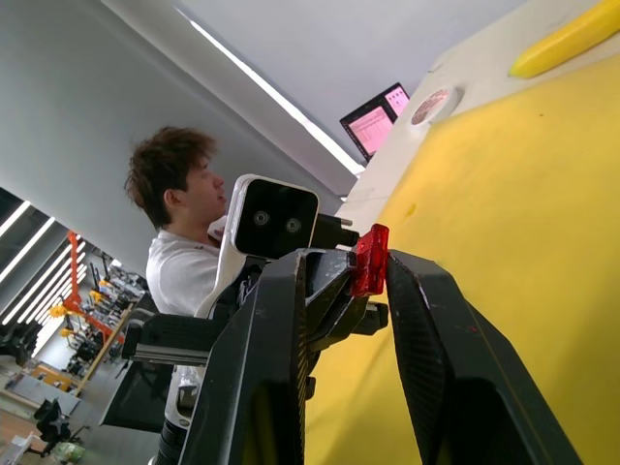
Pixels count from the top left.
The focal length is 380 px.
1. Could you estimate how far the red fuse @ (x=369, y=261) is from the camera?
4.0 in.
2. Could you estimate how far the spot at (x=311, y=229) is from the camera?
8.9 in.
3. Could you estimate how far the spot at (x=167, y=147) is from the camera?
34.9 in.
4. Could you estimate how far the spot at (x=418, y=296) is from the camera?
2.9 in.
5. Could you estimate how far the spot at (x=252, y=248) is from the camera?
8.5 in.
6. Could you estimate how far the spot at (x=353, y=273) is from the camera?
4.1 in.
